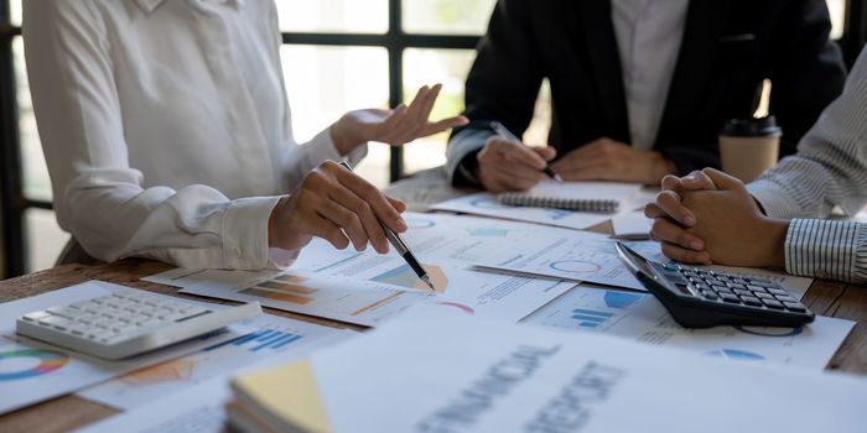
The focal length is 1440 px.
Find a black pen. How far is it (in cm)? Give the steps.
Position in the image: (401, 248)
Endpoints: (341, 161), (432, 290)
Size in the image = √((432 − 341)² + (290 − 161)²) = 158 px
True size ≈ 13.8 cm
Depth = focal length × true size ÷ size in the image = 1440 × 13.8 ÷ 158 = 125.8 cm
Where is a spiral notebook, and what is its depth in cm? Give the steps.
Position in the image: (575, 196)
Endpoints: (497, 198), (640, 188)
Size in the image = √((640 − 497)² + (198 − 188)²) = 143 px
True size ≈ 16.4 cm
Depth = focal length × true size ÷ size in the image = 1440 × 16.4 ÷ 143 = 165.1 cm
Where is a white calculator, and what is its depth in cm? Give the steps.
Position in the image: (128, 323)
Endpoints: (19, 330), (259, 313)
Size in the image = √((259 − 19)² + (330 − 313)²) = 241 px
True size ≈ 18.2 cm
Depth = focal length × true size ÷ size in the image = 1440 × 18.2 ÷ 241 = 108.7 cm
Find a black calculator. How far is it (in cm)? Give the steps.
Position in the image: (715, 295)
Endpoints: (621, 260), (811, 319)
Size in the image = √((811 − 621)² + (319 − 260)²) = 199 px
True size ≈ 15.8 cm
Depth = focal length × true size ÷ size in the image = 1440 × 15.8 ÷ 199 = 114.3 cm
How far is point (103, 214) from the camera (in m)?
1.380
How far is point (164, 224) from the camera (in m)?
1.331
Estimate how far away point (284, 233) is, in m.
1.298
